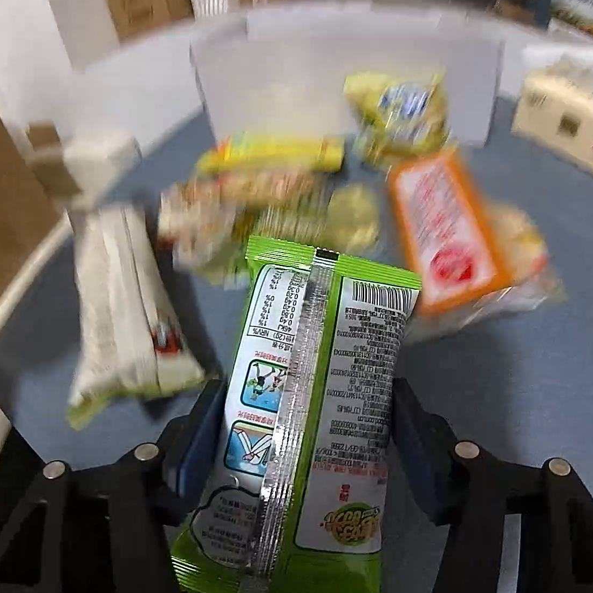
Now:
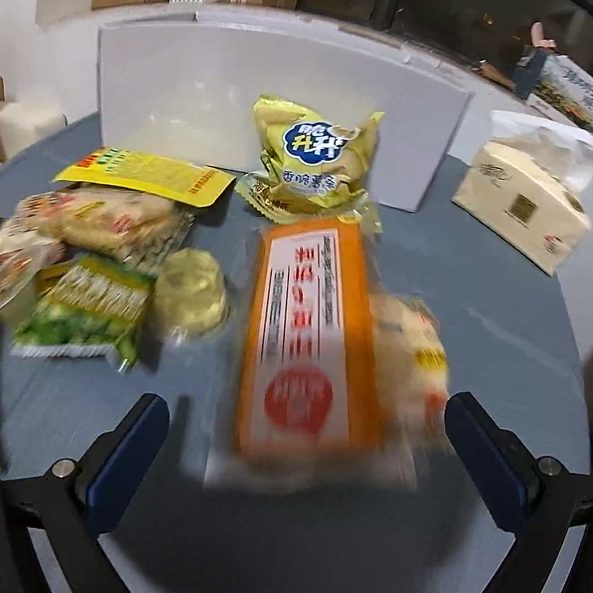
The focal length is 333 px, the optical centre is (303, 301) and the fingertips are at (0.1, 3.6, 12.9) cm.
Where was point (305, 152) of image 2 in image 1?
[402, 108]
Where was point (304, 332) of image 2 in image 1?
[444, 226]
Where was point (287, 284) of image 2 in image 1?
[421, 200]
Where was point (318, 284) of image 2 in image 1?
[442, 195]
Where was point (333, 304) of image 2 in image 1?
[457, 204]
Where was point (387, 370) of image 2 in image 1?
[505, 243]
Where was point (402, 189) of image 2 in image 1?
[473, 128]
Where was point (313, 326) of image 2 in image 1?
[449, 220]
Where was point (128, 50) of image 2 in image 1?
[219, 63]
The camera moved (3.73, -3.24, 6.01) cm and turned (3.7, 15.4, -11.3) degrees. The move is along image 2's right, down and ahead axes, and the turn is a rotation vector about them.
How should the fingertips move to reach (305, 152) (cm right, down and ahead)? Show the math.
Same point in image 1: (402, 108)
Lens distortion: too large to triangulate
Depth by eye ≈ 18.1 cm
Right of the camera ≈ 0.1 cm
Down from the camera ≈ -8.7 cm
Offset = (right, down, depth) - fingertips = (0.1, -8.7, 18.1) - (0.1, 3.6, 12.9) = (0.0, -12.3, 5.2) cm
Would the fingertips close on that exact spot? no
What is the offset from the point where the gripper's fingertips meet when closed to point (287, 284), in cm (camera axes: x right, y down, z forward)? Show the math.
Same point in image 1: (421, 200)
Lens distortion: too large to triangulate
Depth by eye ≈ 15.4 cm
Right of the camera = (x - centre x) × depth / focal length = (287 - 303) × 15.4 / 333 = -0.7 cm
Down from the camera = (y - centre y) × depth / focal length = (284 - 301) × 15.4 / 333 = -0.8 cm
Offset = (right, down, depth) - fingertips = (-0.7, -0.8, 15.4) - (0.1, 3.6, 12.9) = (-0.8, -4.4, 2.5) cm
Would the fingertips close on that exact spot? no
